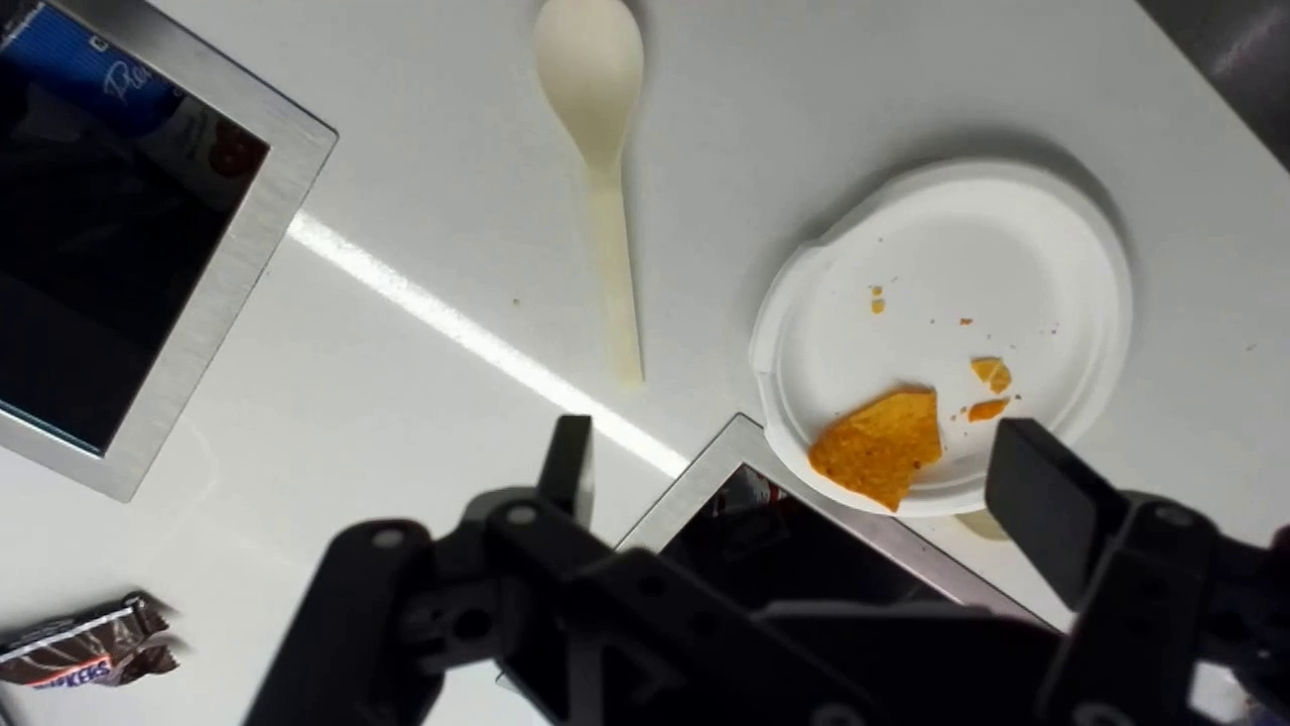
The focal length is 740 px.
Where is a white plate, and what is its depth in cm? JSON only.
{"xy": [966, 252], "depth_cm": 28.5}
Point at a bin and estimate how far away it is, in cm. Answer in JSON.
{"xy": [699, 484], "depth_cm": 32.2}
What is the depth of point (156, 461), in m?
0.301
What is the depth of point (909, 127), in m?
0.264
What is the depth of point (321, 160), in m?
0.255
